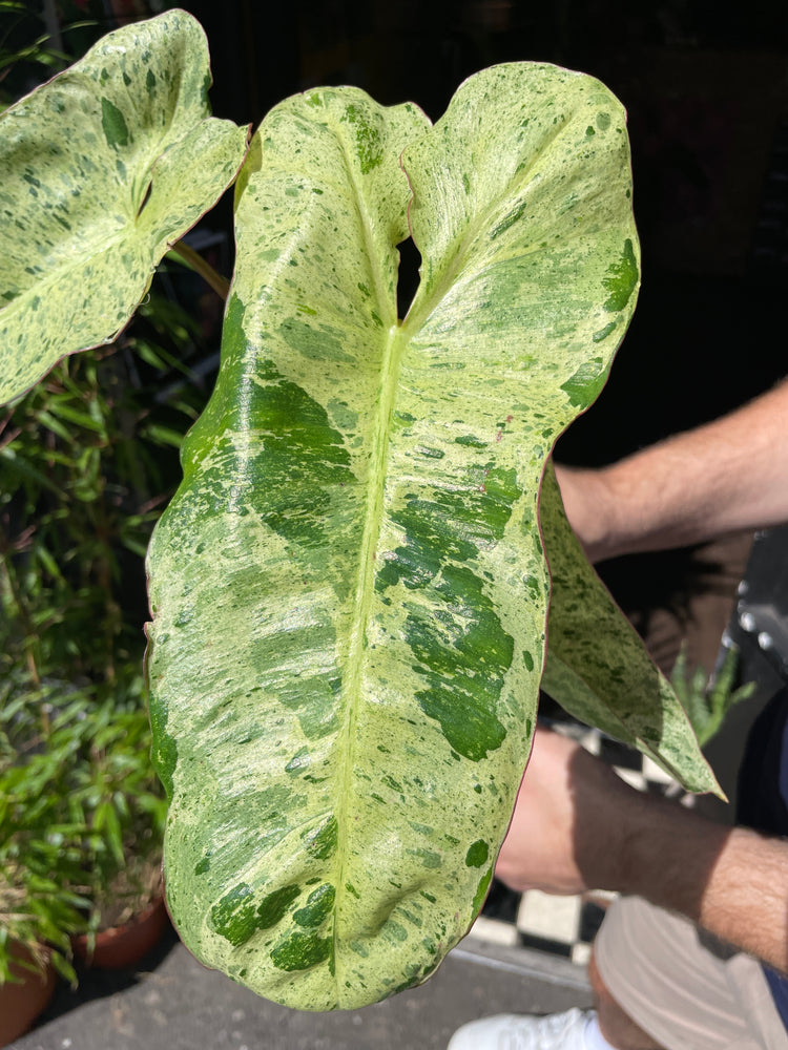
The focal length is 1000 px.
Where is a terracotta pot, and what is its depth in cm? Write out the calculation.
Position in the image: (124, 940)
Edge pixels: (82, 961), (167, 918)
Span in pixels = sqrt((167 - 82)^2 + (961 - 918)^2) = 95 px
Actual span ≈ 10.0 cm
Depth = focal length * actual span / span in pixels = 1000 * 10.0 / 95 = 105.3 cm
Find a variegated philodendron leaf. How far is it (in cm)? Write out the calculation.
Position in the image: (377, 520)
Edge pixels: (282, 998), (473, 79)
Span in pixels = sqrt((473 - 282)^2 + (998 - 79)^2) = 939 px
Actual span ≈ 34.0 cm
Depth = focal length * actual span / span in pixels = 1000 * 34.0 / 939 = 36.2 cm
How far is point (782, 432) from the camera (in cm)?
68.1
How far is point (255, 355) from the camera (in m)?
0.370
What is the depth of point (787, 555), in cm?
113.3
